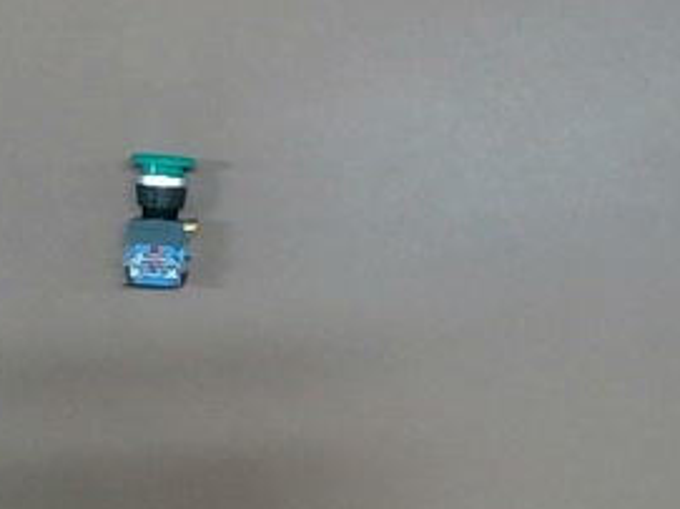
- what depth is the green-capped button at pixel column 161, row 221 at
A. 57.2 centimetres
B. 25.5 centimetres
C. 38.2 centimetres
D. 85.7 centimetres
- A. 57.2 centimetres
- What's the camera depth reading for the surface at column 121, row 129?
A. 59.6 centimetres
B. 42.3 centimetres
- A. 59.6 centimetres
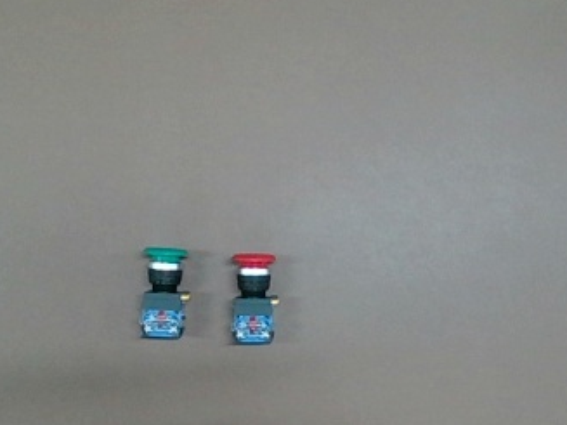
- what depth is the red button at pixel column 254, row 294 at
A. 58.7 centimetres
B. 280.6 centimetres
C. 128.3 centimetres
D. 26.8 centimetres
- A. 58.7 centimetres
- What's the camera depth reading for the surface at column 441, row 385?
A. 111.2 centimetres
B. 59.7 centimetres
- B. 59.7 centimetres
